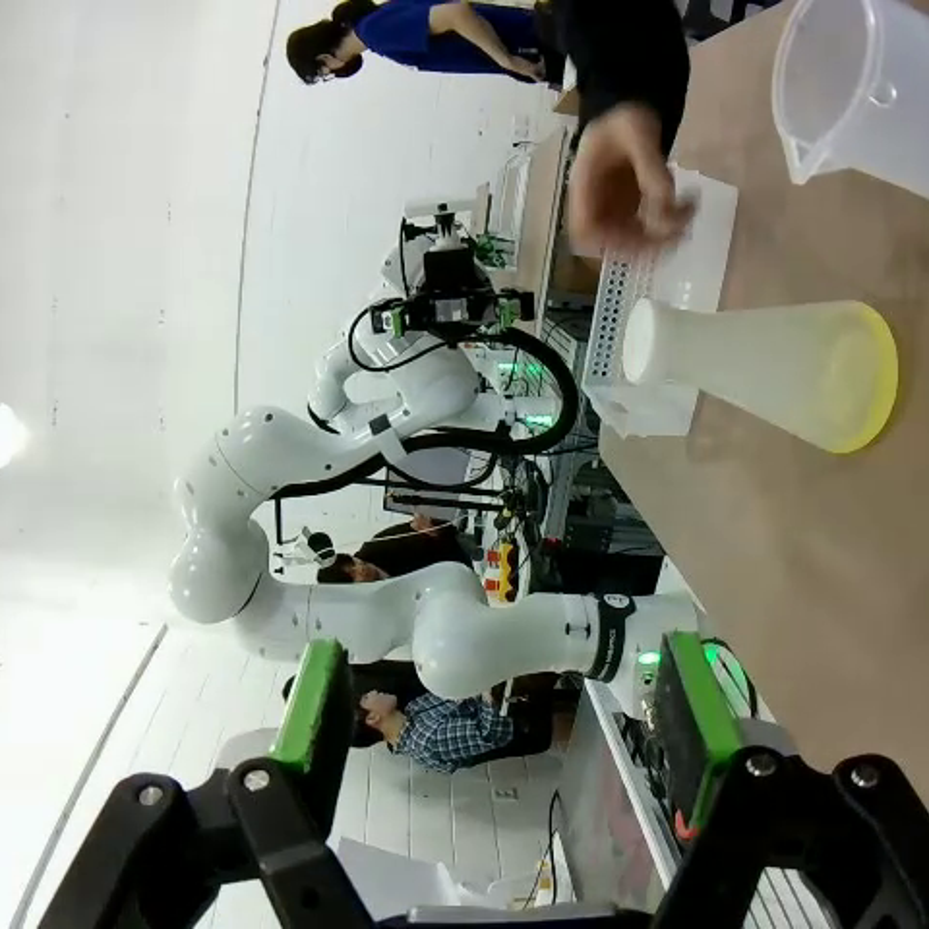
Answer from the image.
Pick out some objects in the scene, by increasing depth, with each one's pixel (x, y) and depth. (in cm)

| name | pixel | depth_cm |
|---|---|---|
| clear plastic beaker | [825, 329] | 40.9 |
| white perforated basket | [691, 275] | 66.0 |

